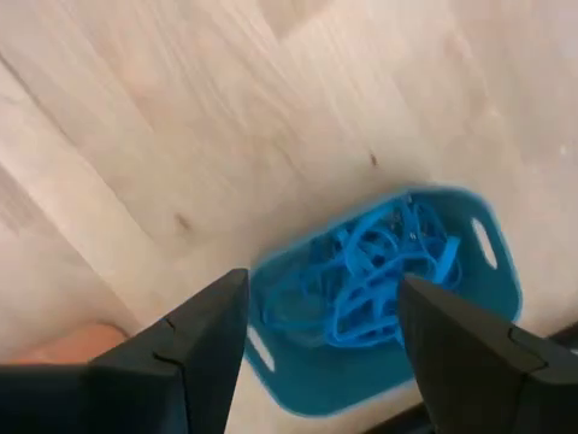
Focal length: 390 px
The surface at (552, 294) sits 0.286 m from the camera.
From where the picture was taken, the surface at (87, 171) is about 0.248 m away.
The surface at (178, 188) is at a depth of 0.253 m.
